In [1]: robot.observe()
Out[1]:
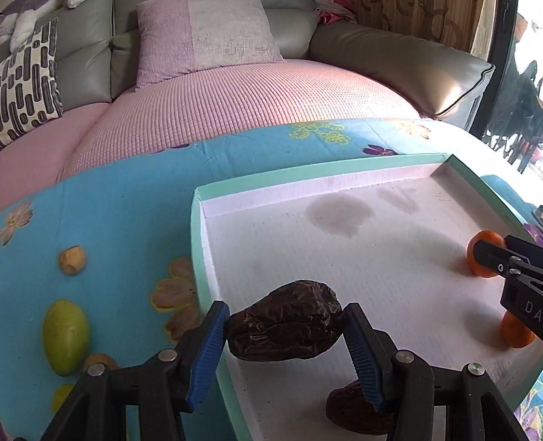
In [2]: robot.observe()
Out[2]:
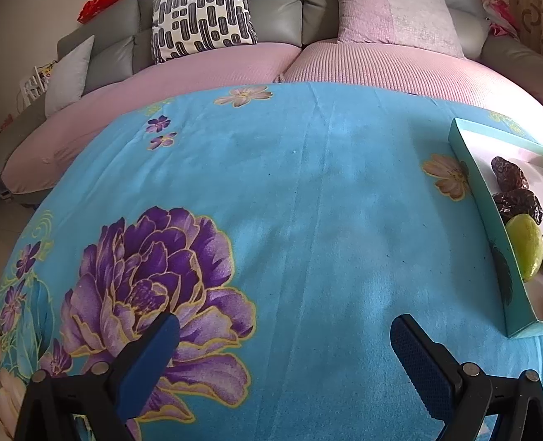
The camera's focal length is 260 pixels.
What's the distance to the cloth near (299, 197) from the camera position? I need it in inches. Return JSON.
{"answer_in": 7.9}
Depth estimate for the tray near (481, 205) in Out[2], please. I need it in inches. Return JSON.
{"answer_in": 6.3}
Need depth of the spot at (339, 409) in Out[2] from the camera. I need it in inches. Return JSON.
{"answer_in": 3.9}
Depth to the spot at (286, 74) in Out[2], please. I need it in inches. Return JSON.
{"answer_in": 19.1}
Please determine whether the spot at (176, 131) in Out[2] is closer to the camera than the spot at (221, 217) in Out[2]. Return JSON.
{"answer": false}
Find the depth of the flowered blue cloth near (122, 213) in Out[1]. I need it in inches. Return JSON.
{"answer_in": 8.4}
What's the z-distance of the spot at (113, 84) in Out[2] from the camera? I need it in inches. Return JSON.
{"answer_in": 33.1}
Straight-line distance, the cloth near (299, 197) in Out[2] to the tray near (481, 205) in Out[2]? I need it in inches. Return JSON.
{"answer_in": 6.3}
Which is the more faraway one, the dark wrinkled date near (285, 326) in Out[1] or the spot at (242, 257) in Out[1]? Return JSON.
{"answer": "spot at (242, 257) in Out[1]"}
